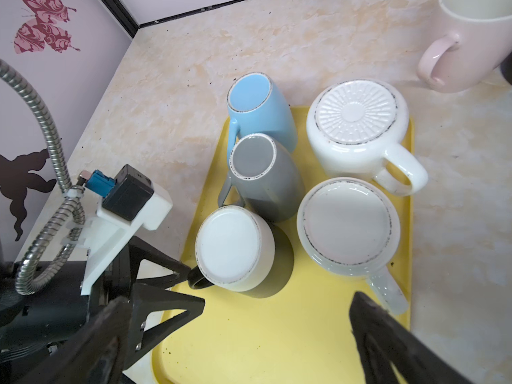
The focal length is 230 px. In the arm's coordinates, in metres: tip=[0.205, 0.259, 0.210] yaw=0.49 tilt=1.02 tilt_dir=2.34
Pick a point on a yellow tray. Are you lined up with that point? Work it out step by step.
Yellow tray: at (279, 342)
Spot straight below the gripper: (309, 306)
Error right in the image ~ -0.038 m
Error up in the image ~ -0.032 m
Image right, in the arm's axes = (cos(yaw), sin(yaw)) = (cos(0.49), sin(0.49)) = (0.882, 0.471)
Image up, in the arm's axes = (-sin(yaw), cos(yaw)) = (-0.471, 0.882)
Move = error right * image right + error up * image up = -0.038 * (0.882, 0.471) + (-0.032) * (-0.471, 0.882) = (-0.018, -0.046) m
New position = tip + move = (0.205, 0.259) + (-0.018, -0.046) = (0.187, 0.213) m
Length of the move = sqrt((-0.018)**2 + (-0.046)**2) = 0.049 m
Lined up (within 0.02 m)? 0.049 >= 0.02, so no
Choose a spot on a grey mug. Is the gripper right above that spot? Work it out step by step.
Grey mug: at (265, 178)
Spot straight below the gripper: (309, 306)
Error right in the image ~ -0.012 m
Error up in the image ~ 0.106 m
Image right, in the arm's axes = (cos(yaw), sin(yaw)) = (cos(0.49), sin(0.49)) = (0.882, 0.471)
Image up, in the arm's axes = (-sin(yaw), cos(yaw)) = (-0.471, 0.882)
Move = error right * image right + error up * image up = -0.012 * (0.882, 0.471) + 0.106 * (-0.471, 0.882) = (-0.061, 0.088) m
New position = tip + move = (0.205, 0.259) + (-0.061, 0.088) = (0.144, 0.347) m
Length of the move = sqrt((-0.061)**2 + 0.088**2) = 0.107 m
Lined up (within 0.02 m)? 0.107 >= 0.02, so no
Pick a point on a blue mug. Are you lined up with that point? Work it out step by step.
Blue mug: at (256, 102)
Spot straight below the gripper: (309, 306)
Error right in the image ~ -0.013 m
Error up in the image ~ 0.194 m
Image right, in the arm's axes = (cos(yaw), sin(yaw)) = (cos(0.49), sin(0.49)) = (0.882, 0.471)
Image up, in the arm's axes = (-sin(yaw), cos(yaw)) = (-0.471, 0.882)
Move = error right * image right + error up * image up = -0.013 * (0.882, 0.471) + 0.194 * (-0.471, 0.882) = (-0.103, 0.165) m
New position = tip + move = (0.205, 0.259) + (-0.103, 0.165) = (0.102, 0.424) m
Length of the move = sqrt((-0.103)**2 + 0.165**2) = 0.195 m
Lined up (within 0.02 m)? 0.195 >= 0.02, so no
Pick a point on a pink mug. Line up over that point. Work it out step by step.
Pink mug: at (505, 18)
Spot straight below the gripper: (309, 306)
Error right in the image ~ 0.210 m
Error up in the image ~ 0.200 m
Image right, in the arm's axes = (cos(yaw), sin(yaw)) = (cos(0.49), sin(0.49)) = (0.882, 0.471)
Image up, in the arm's axes = (-sin(yaw), cos(yaw)) = (-0.471, 0.882)
Move = error right * image right + error up * image up = 0.210 * (0.882, 0.471) + 0.200 * (-0.471, 0.882) = (0.091, 0.275) m
New position = tip + move = (0.205, 0.259) + (0.091, 0.275) = (0.296, 0.534) m
Length of the move = sqrt(0.091**2 + 0.275**2) = 0.290 m
Lined up already (within 0.02 m)? 0.290 >= 0.02, so no
